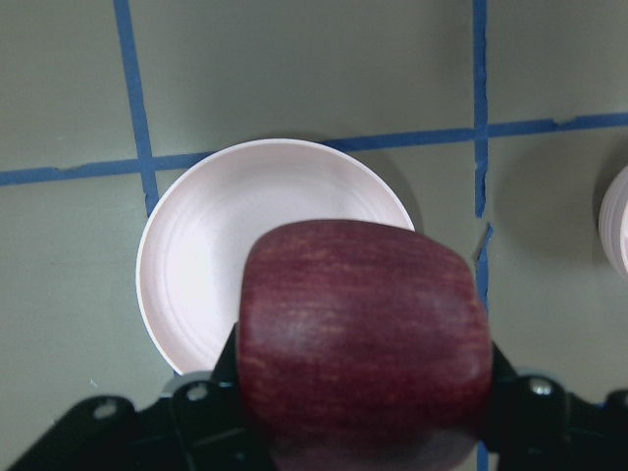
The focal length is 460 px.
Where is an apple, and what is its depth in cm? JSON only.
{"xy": [365, 357], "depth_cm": 10.9}
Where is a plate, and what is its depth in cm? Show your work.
Position in the image: (253, 186)
Endpoints: (140, 310), (356, 160)
Apparent size = √((356 − 140)² + (310 − 160)²) = 263 px
Actual size ≈ 17.9 cm
Depth = focal length × actual size ÷ apparent size = 460 × 17.9 ÷ 263 = 31.3 cm
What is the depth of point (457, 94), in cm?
32.8
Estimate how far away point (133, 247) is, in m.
0.34
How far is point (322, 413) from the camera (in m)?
0.11
